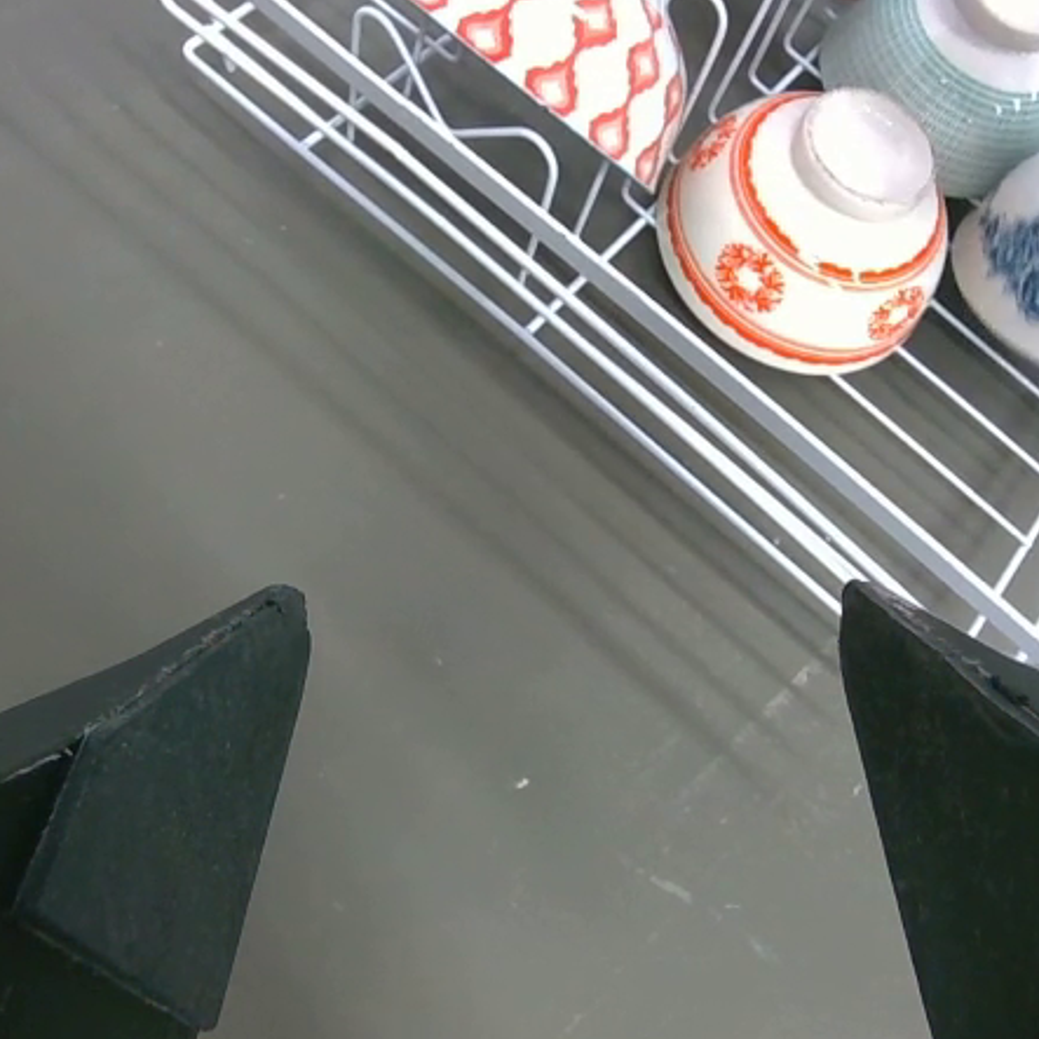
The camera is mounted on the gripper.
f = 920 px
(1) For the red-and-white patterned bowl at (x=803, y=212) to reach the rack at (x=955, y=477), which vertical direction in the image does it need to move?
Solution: down
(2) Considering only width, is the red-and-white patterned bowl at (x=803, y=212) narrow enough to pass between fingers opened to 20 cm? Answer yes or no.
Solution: yes
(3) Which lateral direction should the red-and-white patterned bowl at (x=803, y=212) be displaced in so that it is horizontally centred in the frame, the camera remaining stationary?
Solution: left
